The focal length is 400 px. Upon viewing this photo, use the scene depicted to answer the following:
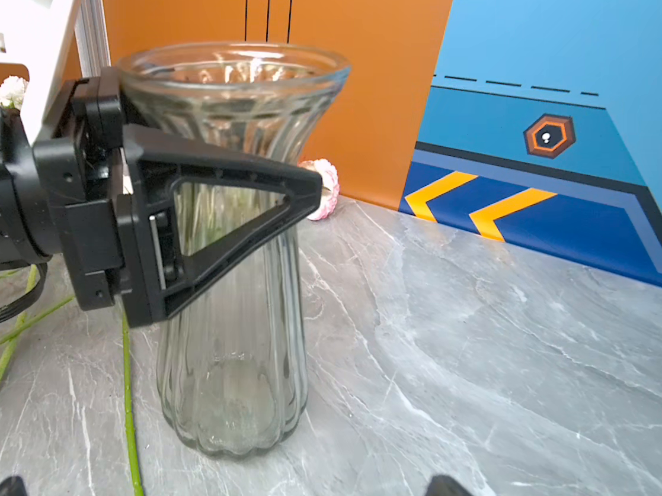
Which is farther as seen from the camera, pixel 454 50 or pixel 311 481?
pixel 454 50

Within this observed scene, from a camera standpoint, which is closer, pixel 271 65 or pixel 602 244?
pixel 271 65

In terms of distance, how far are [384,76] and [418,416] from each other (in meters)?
0.414

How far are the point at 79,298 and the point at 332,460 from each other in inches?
7.75

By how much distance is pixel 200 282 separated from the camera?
0.488 ft

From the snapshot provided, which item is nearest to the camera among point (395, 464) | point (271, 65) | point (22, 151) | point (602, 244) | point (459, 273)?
point (22, 151)

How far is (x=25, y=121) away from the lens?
0.122 m

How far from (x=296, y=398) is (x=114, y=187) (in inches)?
7.08

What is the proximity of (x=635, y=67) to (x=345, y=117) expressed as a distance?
29.4 cm

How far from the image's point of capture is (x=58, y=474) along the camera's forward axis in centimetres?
20.9

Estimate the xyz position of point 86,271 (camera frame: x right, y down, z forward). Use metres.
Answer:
(-0.087, 0.008, 0.127)

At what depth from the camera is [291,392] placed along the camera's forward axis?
25.5 cm

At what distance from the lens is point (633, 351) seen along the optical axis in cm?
41.6

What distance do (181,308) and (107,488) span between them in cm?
15.4

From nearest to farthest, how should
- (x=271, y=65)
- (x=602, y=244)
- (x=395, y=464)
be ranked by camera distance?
(x=271, y=65)
(x=395, y=464)
(x=602, y=244)

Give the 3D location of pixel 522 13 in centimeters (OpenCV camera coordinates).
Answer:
(18.9, -22.8, 49.6)

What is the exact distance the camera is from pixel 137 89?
0.149 metres

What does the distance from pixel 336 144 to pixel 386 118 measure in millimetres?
79

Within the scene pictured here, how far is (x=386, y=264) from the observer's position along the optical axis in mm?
470

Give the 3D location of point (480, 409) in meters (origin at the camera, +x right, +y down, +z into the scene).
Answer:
(0.104, 0.112, 0.326)

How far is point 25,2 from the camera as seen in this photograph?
12.3 centimetres

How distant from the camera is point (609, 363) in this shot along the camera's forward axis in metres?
0.398

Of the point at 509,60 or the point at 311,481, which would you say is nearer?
the point at 311,481
